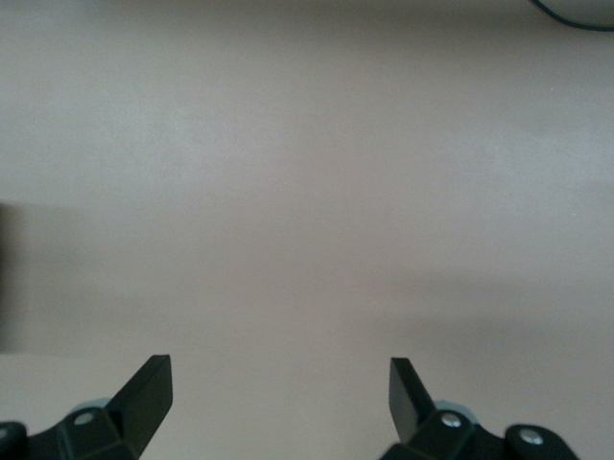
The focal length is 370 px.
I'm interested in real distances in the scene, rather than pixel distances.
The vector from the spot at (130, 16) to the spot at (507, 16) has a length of 22.2 inches.
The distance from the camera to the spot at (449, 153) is 22.2 inches.
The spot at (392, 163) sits 22.3 inches from the camera.
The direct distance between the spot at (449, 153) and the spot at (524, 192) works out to 5.1 inches.
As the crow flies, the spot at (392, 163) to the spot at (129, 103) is 16.5 inches.
